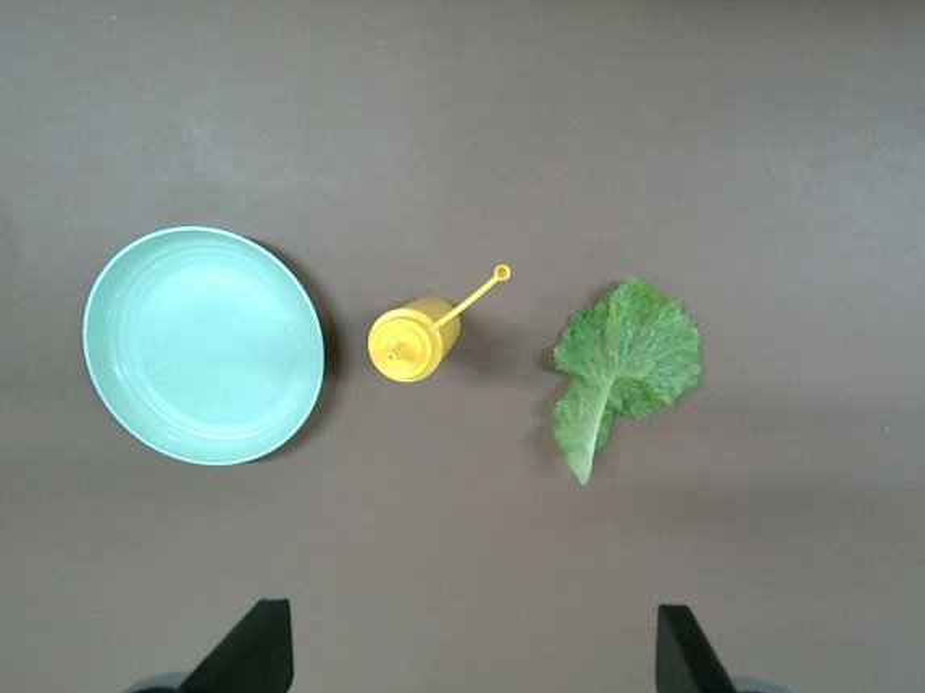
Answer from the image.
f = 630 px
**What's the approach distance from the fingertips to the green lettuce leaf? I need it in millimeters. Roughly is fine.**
366

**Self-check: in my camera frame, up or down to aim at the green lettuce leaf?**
up

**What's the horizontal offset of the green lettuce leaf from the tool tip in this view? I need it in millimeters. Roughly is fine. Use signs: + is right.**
106

